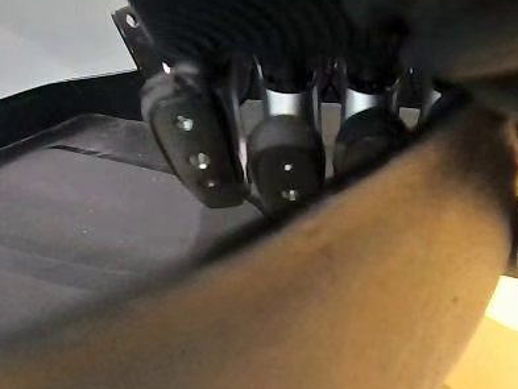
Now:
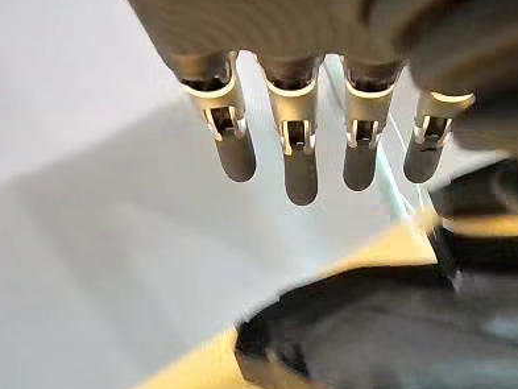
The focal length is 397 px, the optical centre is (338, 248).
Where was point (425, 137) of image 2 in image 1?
moved
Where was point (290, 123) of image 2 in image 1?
moved
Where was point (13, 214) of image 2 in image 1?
out of view
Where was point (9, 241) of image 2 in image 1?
out of view
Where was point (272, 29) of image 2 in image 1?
on the gripper
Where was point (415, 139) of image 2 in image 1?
moved
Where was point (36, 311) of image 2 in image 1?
out of view
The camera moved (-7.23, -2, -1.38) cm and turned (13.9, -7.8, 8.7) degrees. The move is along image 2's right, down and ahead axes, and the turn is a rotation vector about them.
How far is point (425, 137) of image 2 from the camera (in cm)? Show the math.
Same point in image 1: it moved, so can't triangulate
Depth ≈ 14.5 cm
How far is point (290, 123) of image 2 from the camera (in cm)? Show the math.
Same point in image 1: it moved, so can't triangulate
Depth ≈ 14.3 cm
